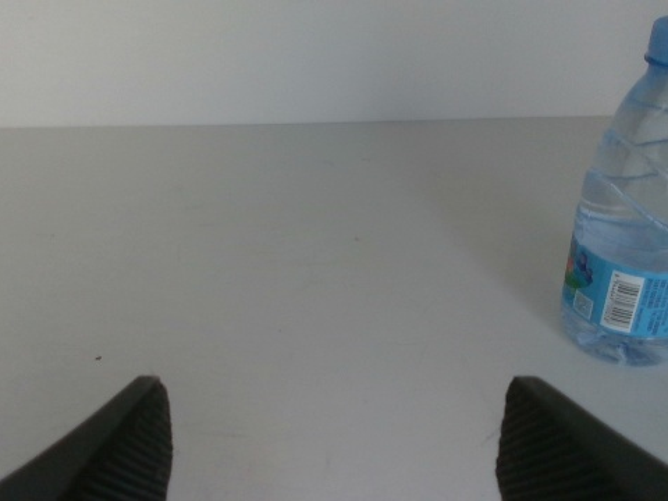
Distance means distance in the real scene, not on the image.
As the crow flies, the spot at pixel 654,75 to the spot at pixel 505,273 is 6.4 in.
The distance from the camera to the spot at pixel 245,311 is 15.0 in.
Along the camera's viewing axis, the spot at pixel 462,397 is 12.7 in out.
The estimated distance from the spot at pixel 462,397 to the spot at pixel 224,109 is 16.1 in.
The spot at pixel 505,273 appears at a camera distance of 16.1 in.
